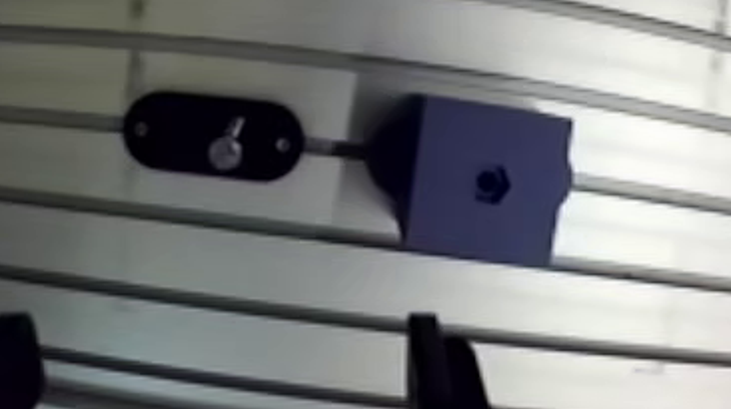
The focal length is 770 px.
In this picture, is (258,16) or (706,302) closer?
(258,16)

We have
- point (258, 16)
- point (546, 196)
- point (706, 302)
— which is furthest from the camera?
point (706, 302)

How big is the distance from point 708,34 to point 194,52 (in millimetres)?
309

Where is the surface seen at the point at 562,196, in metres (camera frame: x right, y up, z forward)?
(0.097, 0.004, 0.372)

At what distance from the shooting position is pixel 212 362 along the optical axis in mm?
457

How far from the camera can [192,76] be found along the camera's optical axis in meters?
0.429

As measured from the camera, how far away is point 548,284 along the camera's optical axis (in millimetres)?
450

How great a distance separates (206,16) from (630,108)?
0.834 feet

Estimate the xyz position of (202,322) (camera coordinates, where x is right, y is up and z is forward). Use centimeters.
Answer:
(-9.8, -7.1, 45.3)

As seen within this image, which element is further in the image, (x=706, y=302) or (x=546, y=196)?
(x=706, y=302)

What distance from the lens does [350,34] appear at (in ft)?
1.398

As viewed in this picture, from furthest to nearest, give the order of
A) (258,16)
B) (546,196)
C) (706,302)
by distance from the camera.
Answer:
(706,302) > (258,16) > (546,196)

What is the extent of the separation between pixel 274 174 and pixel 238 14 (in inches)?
3.70

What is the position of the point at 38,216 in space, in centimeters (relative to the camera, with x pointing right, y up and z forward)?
(-20.1, -0.6, 44.2)

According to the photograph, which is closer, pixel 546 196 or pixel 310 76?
pixel 546 196

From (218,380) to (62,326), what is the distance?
106mm

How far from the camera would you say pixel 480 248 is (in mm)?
375

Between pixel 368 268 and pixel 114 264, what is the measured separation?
0.154 m

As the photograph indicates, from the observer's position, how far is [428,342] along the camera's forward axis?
0.150 metres

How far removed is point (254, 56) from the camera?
0.434 m

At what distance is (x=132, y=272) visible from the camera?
448 millimetres

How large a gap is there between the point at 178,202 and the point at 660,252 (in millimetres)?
292

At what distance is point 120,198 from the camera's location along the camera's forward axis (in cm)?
44.0
